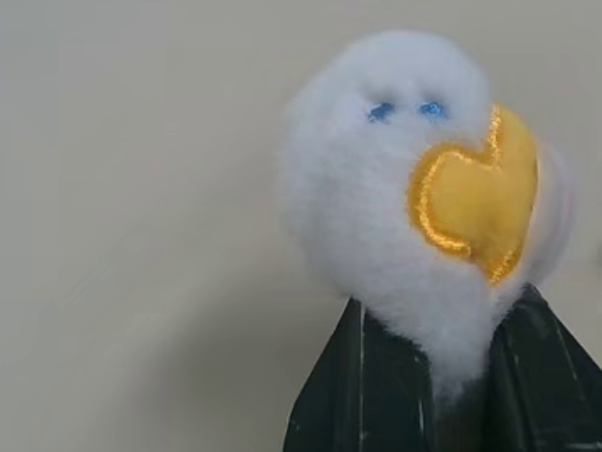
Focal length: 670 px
Operator: How far off is the small white fluffy charm located at (415, 194) from whoever took this picture?
Robot: Maybe 7.5 centimetres.
Operator: Along the viewing direction, how far away is the spot at (547, 442)?
Robot: Roughly 6.1 centimetres from the viewpoint.
Operator: How far apart are the small white fluffy charm located at (415, 194) and the spot at (324, 272) in real space, point to point?
Robot: My estimate is 1.4 centimetres.
Operator: Using depth, how far is the spot at (446, 343) from the spot at (354, 225)?
Robot: approx 1.7 centimetres
Operator: What's the range from the camera to the spot at (451, 69)?
Robot: About 8.5 centimetres.
Operator: Judge whether the spot at (446, 343) lies more than 4 centimetres away from the camera. Reply YES or NO.
Robot: YES
